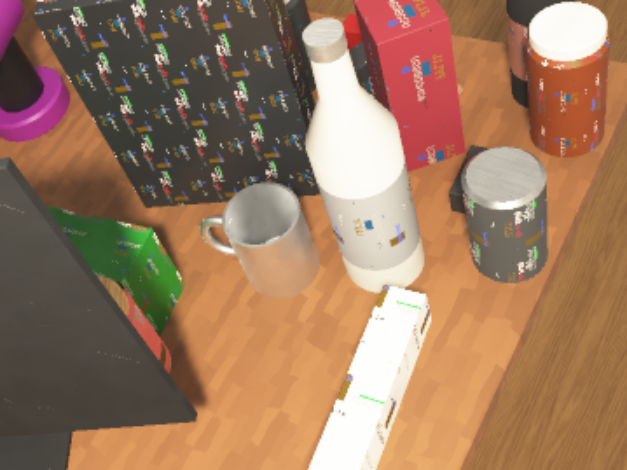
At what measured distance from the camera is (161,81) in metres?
0.792

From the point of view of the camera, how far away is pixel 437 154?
0.909 m

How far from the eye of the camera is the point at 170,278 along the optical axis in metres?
0.861

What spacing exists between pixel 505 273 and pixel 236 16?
330 millimetres

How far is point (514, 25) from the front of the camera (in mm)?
853

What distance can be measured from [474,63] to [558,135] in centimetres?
16.8

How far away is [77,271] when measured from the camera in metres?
0.516

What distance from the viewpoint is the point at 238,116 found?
82.7 centimetres

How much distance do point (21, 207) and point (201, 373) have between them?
1.317 feet

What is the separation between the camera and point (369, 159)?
68.9 cm

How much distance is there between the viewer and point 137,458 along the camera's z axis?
0.792 meters

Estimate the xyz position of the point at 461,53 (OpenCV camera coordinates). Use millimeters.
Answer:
(165, -206, 1000)

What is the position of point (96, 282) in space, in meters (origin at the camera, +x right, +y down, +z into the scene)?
(-0.137, 0.031, 0.533)

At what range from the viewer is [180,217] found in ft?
3.107

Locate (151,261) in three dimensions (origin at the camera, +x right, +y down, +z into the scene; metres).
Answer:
(-0.157, 0.026, 0.820)
